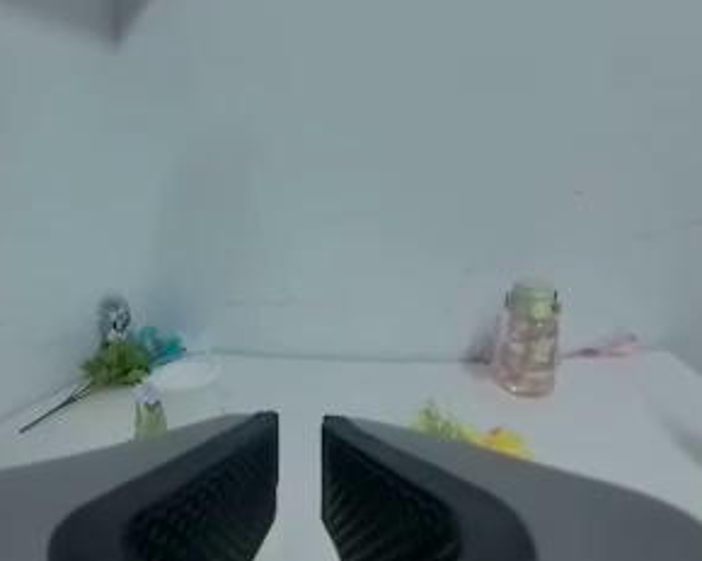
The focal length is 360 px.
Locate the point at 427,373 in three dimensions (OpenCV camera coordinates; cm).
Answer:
(14.6, 17.8, 69.6)

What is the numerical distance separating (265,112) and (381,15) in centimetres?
30.8

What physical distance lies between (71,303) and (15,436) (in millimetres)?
306

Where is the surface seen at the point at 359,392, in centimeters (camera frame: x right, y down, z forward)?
(1.7, 19.9, 64.4)

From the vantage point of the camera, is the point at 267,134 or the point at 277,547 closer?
the point at 277,547

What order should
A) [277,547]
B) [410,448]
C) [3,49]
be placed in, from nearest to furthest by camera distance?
1. [410,448]
2. [277,547]
3. [3,49]

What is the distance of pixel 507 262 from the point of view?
2.218ft

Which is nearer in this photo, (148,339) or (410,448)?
(410,448)

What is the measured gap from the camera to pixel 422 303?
2.381 ft

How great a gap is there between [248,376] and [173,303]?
0.29 metres

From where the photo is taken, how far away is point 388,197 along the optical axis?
691 mm

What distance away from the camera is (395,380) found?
67.9 centimetres

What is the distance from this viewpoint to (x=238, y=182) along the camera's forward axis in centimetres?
74.4

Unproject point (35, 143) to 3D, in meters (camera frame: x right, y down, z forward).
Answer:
(-0.640, -0.268, 0.551)

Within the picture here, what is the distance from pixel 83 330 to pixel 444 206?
80.7cm

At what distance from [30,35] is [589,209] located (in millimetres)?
1187

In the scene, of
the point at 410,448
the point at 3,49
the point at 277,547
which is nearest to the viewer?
the point at 410,448

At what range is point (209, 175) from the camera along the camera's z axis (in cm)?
75.3

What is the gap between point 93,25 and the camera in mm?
647

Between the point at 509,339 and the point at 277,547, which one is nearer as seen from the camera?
the point at 277,547

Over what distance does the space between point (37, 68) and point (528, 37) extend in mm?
1000

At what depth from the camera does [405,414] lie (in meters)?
0.57

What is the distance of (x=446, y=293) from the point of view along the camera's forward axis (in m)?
0.71
